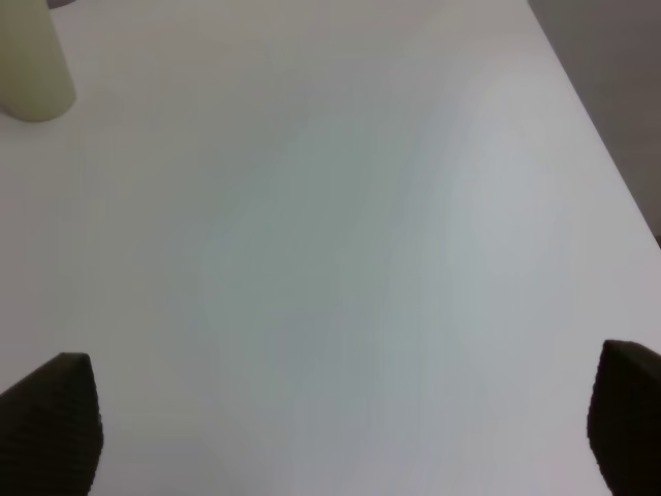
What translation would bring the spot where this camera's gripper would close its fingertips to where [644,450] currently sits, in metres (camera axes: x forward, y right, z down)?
(-0.014, 0.050, 0.004)

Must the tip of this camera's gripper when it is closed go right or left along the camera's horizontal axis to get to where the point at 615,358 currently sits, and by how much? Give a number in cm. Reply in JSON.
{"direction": "right", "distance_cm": 4.8}

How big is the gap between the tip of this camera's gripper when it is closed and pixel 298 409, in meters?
0.257

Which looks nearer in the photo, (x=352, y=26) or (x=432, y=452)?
(x=432, y=452)

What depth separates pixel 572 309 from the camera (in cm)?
42.1

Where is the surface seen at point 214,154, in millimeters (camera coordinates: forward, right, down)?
(497, -93, -75)

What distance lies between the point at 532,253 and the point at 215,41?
1.147 ft

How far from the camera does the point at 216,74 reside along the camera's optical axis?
56.1 centimetres

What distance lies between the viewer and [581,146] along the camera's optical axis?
52.3cm

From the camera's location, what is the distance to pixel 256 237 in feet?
1.467

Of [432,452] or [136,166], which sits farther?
[136,166]

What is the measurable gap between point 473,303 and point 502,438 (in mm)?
92

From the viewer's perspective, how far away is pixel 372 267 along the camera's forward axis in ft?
1.428

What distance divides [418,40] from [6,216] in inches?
15.49

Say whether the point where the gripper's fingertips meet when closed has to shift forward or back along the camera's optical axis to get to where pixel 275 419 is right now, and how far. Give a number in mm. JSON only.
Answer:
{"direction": "forward", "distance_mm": 243}

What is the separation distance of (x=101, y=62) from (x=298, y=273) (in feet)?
0.951

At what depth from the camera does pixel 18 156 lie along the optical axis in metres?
0.484

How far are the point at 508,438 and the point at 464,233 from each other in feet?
0.503

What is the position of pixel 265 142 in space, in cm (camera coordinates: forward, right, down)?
(50.9, -5.4, -8.6)

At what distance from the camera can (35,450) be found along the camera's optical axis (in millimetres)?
94

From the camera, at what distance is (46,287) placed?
41.2 centimetres

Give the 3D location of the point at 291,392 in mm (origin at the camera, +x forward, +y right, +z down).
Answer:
(375, -24, 85)

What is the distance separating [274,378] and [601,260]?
246 mm

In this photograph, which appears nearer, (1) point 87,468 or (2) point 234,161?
(1) point 87,468

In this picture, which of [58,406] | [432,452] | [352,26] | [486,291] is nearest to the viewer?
[58,406]

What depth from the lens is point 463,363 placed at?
0.392 metres

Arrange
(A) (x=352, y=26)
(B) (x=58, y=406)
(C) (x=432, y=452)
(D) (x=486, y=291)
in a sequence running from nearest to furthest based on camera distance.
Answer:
(B) (x=58, y=406)
(C) (x=432, y=452)
(D) (x=486, y=291)
(A) (x=352, y=26)
